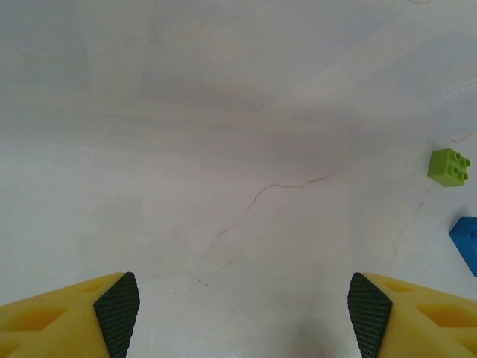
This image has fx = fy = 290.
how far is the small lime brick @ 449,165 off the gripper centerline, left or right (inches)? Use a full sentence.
The left/right gap between the gripper fingers and the small lime brick @ 449,165 measures 8.6 inches right.
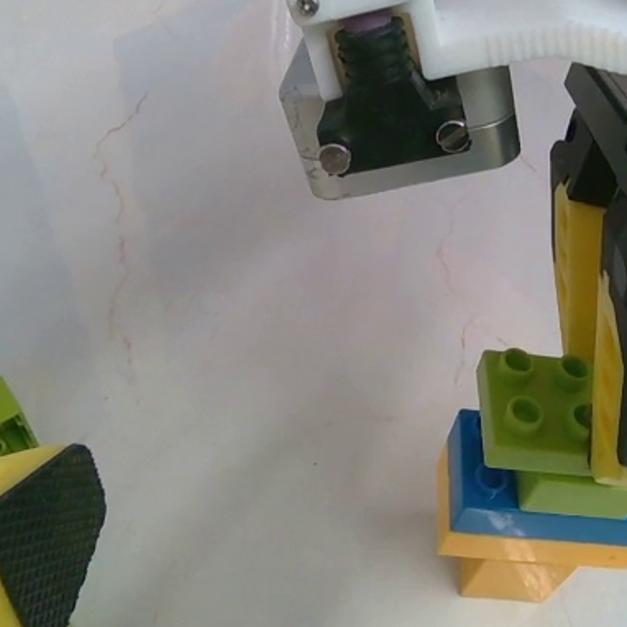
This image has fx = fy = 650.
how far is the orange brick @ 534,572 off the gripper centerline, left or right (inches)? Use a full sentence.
The left/right gap between the gripper fingers and the orange brick @ 534,572 measures 1.6 inches right.
